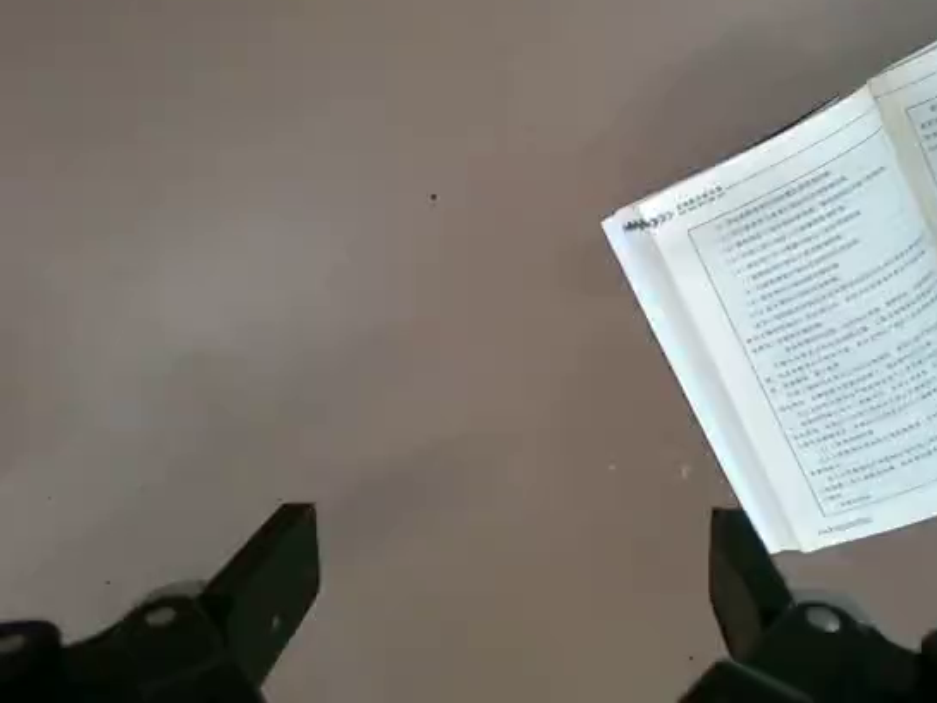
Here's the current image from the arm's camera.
[request] quick check: the book left or right of the tool tip
Tell me briefly.
[reply] Looks like right.
[request] Given the gripper's current pointing direction, how far ahead of the fingertips is the book? Answer in a sentence.
[reply] I'd say 21 cm.
